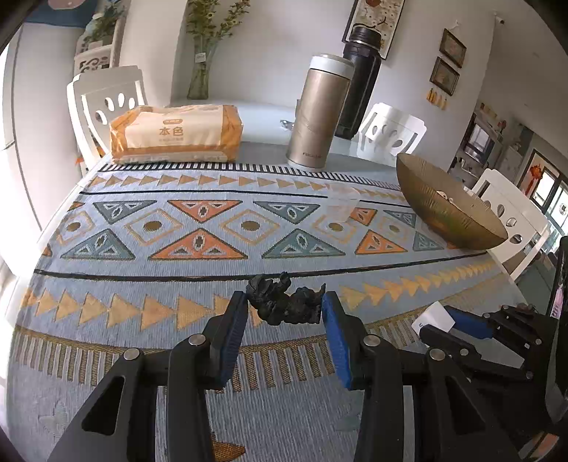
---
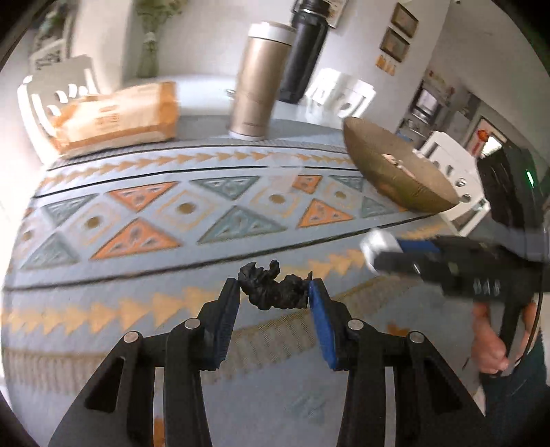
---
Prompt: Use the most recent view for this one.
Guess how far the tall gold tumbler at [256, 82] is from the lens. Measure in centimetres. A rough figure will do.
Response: Roughly 25 cm from the viewpoint.

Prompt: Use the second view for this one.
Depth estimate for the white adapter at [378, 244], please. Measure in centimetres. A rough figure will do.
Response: Maybe 16 cm.

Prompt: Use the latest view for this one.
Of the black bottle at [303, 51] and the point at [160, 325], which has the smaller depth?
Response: That's the point at [160, 325].

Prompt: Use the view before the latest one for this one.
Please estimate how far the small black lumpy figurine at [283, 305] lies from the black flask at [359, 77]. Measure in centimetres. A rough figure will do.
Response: Somewhere around 68 cm.

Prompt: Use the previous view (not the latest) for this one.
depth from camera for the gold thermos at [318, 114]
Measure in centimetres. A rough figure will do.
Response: About 31 cm from the camera.

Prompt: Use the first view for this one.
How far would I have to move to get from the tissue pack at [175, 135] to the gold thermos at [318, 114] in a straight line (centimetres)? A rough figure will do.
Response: About 21 cm.

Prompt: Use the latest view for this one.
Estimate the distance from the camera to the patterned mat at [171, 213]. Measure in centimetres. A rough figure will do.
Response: Its depth is about 18 cm.

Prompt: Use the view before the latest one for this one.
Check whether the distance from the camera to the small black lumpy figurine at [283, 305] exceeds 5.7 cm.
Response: yes

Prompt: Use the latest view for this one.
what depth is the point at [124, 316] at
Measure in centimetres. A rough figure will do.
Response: Its depth is about 11 cm.

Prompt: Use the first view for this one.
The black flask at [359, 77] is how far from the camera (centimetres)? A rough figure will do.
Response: About 52 cm.

